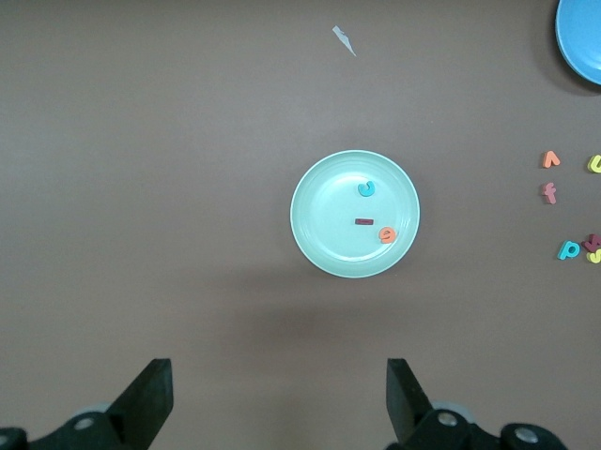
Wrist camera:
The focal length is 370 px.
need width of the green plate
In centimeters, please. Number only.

19.7

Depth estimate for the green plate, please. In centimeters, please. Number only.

58.2

